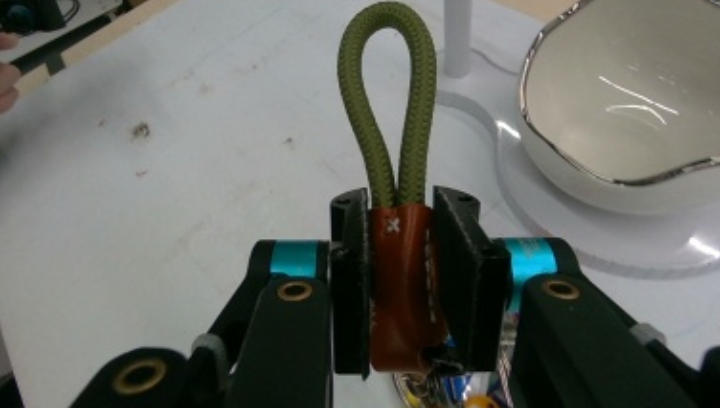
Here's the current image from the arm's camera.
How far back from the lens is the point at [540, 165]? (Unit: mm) 243 mm
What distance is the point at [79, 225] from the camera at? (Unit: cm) 34.8 cm
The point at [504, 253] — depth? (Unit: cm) 7.7 cm
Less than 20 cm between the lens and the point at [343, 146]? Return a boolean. false
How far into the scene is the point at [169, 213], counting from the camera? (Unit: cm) 33.7 cm
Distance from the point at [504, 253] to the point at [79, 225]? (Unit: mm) 378 mm
